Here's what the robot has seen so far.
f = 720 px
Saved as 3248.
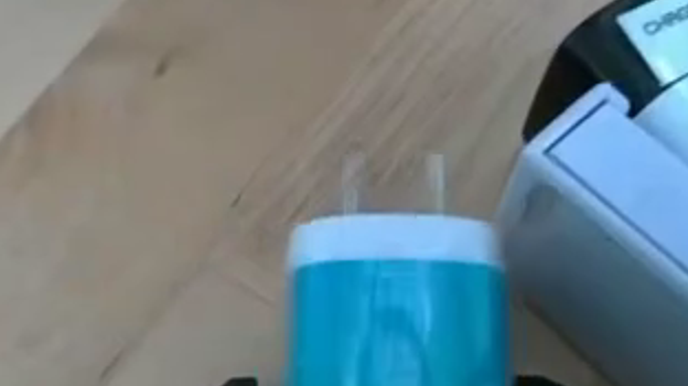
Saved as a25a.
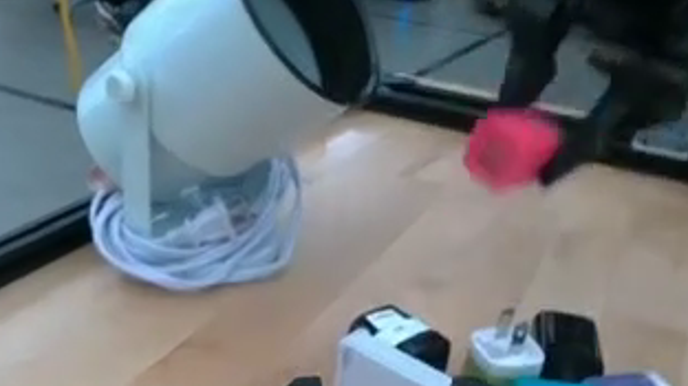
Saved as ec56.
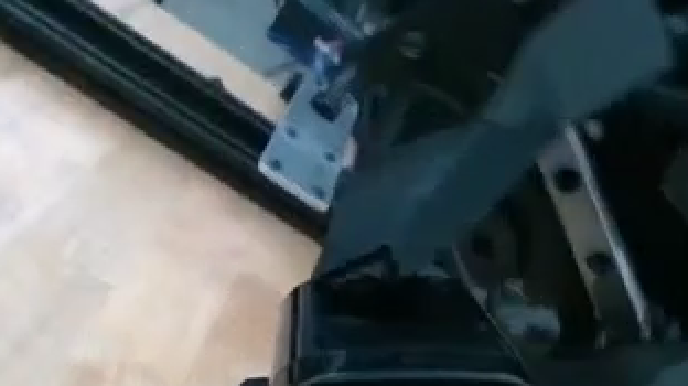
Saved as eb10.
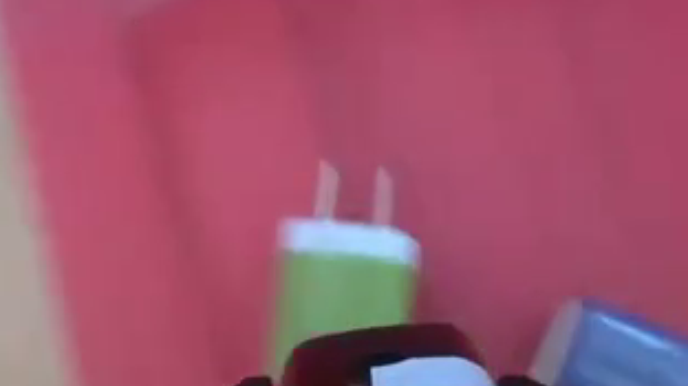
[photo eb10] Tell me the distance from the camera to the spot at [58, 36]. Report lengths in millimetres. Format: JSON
{"answer_mm": 196}
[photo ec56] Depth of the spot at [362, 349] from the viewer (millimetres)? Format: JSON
{"answer_mm": 82}
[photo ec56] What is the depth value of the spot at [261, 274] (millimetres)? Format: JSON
{"answer_mm": 385}
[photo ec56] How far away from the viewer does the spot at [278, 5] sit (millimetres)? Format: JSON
{"answer_mm": 3228}
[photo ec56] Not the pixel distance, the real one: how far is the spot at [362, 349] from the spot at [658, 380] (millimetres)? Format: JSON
{"answer_mm": 72}
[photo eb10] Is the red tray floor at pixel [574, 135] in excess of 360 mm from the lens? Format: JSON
{"answer": false}
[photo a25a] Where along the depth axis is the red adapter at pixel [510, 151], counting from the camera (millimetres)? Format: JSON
{"answer_mm": 376}
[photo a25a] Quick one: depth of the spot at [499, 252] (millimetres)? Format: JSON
{"answer_mm": 490}
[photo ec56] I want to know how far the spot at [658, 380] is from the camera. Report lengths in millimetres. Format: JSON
{"answer_mm": 127}
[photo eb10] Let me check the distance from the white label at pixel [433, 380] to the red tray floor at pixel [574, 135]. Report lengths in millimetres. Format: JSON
{"answer_mm": 115}
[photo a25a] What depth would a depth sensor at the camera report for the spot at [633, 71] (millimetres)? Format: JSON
{"answer_mm": 375}
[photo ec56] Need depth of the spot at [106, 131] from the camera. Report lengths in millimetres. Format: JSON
{"answer_mm": 405}
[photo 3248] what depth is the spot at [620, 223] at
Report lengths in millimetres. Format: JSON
{"answer_mm": 89}
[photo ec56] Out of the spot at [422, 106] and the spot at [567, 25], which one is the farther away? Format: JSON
{"answer": "spot at [422, 106]"}
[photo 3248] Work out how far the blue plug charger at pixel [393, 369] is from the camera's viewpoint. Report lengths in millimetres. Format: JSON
{"answer_mm": 84}
